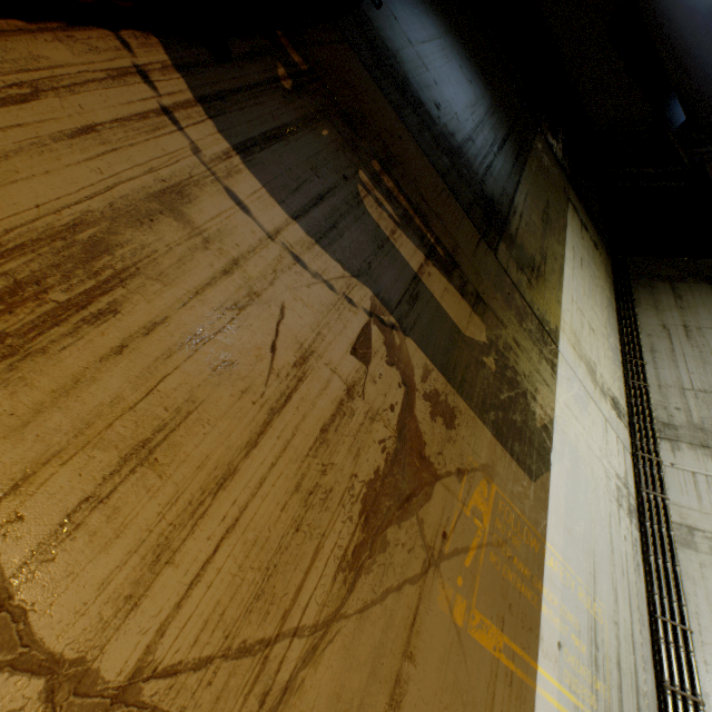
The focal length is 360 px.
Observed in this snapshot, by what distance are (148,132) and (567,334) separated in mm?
4957

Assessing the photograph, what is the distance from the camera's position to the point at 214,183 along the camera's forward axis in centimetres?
179

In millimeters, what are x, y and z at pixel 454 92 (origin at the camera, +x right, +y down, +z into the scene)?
(1309, -3499, 4734)

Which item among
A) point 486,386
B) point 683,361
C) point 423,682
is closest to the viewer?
point 423,682

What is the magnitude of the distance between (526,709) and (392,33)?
5973 millimetres

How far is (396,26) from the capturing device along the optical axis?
410 centimetres

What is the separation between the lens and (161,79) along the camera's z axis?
70.1 inches

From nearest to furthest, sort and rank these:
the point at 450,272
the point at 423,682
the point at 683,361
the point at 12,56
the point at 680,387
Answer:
1. the point at 12,56
2. the point at 423,682
3. the point at 450,272
4. the point at 680,387
5. the point at 683,361

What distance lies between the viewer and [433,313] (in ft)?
9.03

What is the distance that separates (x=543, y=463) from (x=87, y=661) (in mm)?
3265

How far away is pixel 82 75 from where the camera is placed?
5.00ft

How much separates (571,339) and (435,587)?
4.04 meters

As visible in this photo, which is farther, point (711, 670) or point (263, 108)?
point (711, 670)

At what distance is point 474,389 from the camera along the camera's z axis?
2.80m

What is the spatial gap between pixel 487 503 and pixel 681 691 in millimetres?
2912

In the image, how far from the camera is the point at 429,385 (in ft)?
8.02

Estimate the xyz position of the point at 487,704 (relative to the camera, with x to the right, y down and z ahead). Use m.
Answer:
(0.71, 1.88, 1.92)

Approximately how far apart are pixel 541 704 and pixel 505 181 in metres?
5.48

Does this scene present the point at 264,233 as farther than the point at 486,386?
No

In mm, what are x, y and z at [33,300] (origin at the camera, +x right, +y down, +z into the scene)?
(-1070, -183, 1183)

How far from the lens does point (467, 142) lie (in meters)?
4.47

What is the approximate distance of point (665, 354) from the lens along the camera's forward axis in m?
6.21
